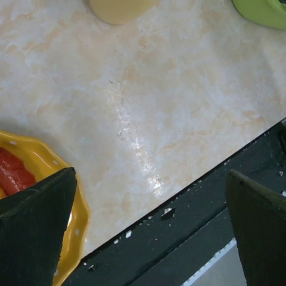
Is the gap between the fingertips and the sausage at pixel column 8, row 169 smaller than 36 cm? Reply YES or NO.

YES.

